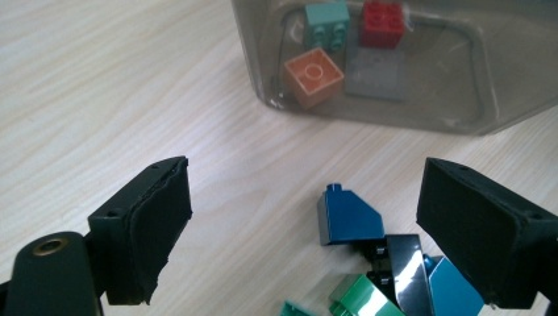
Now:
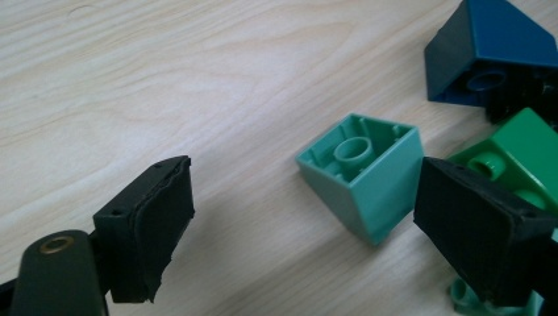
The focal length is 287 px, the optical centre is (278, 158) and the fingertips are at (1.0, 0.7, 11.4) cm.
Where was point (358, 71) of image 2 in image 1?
[271, 230]
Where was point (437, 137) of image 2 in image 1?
[328, 274]
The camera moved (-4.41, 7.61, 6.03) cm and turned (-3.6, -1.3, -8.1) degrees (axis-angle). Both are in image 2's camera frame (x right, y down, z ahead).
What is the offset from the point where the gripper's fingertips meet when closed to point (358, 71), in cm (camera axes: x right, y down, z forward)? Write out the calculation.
Same point in image 1: (271, 230)
Lens distortion: small
With the camera's turn undone = (271, 230) rotated by (3.6, 1.3, 8.1) degrees = (269, 210)
Shift in y = 210 - 71 = 139 px
Pixels from centre = 210 - 158 = 52 px
Depth = (focal length * move down - pixels from centre * move ahead) / shift = (287 * 7.61 - 52 * 6.03) / 139 = (2184.07 - 313.56) / 139 = 1870.51 / 139 = 13.5 cm
Right of the camera = (x - centre x) * depth / focal length = (358 - 278) * 13.5 / 287 = 3.8 cm
Down from the camera = (y - centre y) * depth / focal length = (71 - 158) * 13.5 / 287 = -4.1 cm
Offset = (right, down, depth) - fingertips = (3.8, -4.1, 13.5) - (1.0, 0.7, 11.4) = (2.8, -4.8, 2.1) cm
Between the fingers? no
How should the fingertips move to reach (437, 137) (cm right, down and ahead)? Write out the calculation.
Same point in image 1: (328, 274)
Lens distortion: small
With the camera's turn undone = (328, 274) rotated by (3.6, 1.3, 8.1) degrees = (318, 260)
Shift in y = 260 - 137 = 123 px
Pixels from centre = 260 - 158 = 102 px
Depth = (focal length * move down - pixels from centre * move ahead) / shift = (287 * 7.61 - 102 * 6.03) / 123 = (2184.07 - 615.06) / 123 = 1569.01 / 123 = 12.8 cm
Right of the camera = (x - centre x) * depth / focal length = (437 - 278) * 12.8 / 287 = 7.1 cm
Down from the camera = (y - centre y) * depth / focal length = (137 - 158) * 12.8 / 287 = -0.9 cm
Offset = (right, down, depth) - fingertips = (7.1, -0.9, 12.8) - (1.0, 0.7, 11.4) = (6.1, -1.6, 1.4) cm
Between the fingers? no
